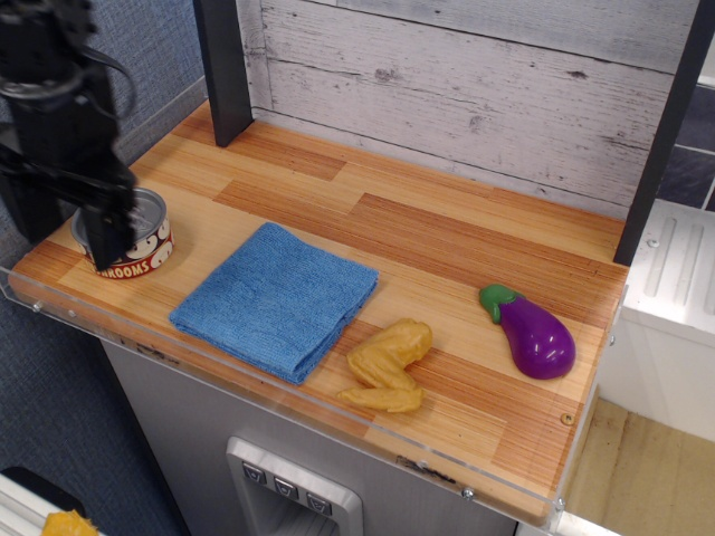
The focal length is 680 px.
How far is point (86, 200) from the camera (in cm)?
36.6
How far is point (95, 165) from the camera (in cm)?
35.4
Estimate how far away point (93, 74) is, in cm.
34.7
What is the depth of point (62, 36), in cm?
31.4
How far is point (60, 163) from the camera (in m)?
0.348
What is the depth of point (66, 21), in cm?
31.2
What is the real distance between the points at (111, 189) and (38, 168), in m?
0.037
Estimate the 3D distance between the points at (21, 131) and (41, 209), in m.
0.068
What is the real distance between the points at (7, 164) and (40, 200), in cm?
3.0
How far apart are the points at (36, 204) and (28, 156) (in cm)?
4.8
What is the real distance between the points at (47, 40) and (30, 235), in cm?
13.2
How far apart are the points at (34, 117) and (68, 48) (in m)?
0.039
